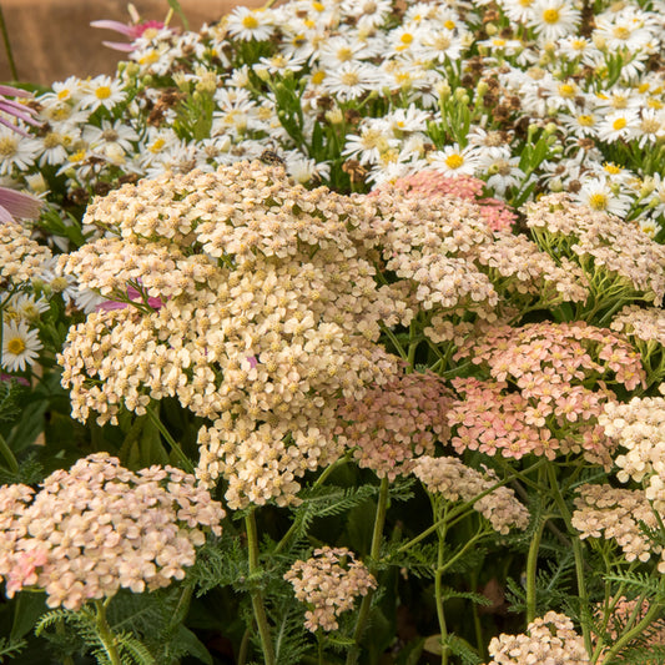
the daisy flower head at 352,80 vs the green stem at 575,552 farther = the daisy flower head
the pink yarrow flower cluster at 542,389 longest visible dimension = 6.4 cm
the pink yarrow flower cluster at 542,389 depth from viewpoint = 45.7 cm
